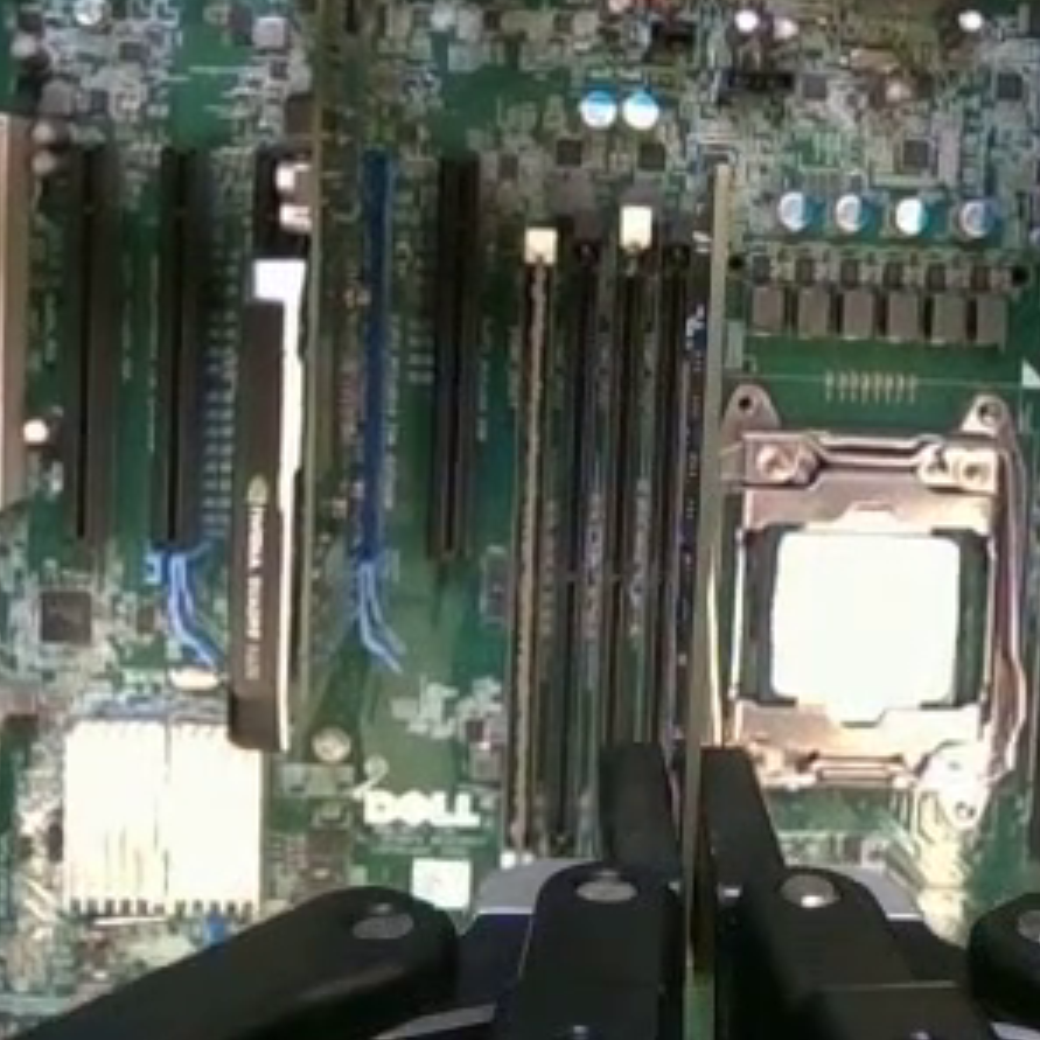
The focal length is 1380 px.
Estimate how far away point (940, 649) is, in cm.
31.7
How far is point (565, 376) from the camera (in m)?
0.313
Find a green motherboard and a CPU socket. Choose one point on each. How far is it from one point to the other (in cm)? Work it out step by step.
Green motherboard: pixel (600, 225), depth ≈ 29.6 cm
CPU socket: pixel (866, 534), depth ≈ 31.5 cm
Offset across the image ≈ 9.2 cm
Depth offset = 31.5 − 29.6 = 1.9 cm
Distance = √(offset across the image² + depth offset²) = √(9.2² + 1.9²) = 9.4 cm
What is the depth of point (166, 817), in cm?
31.0
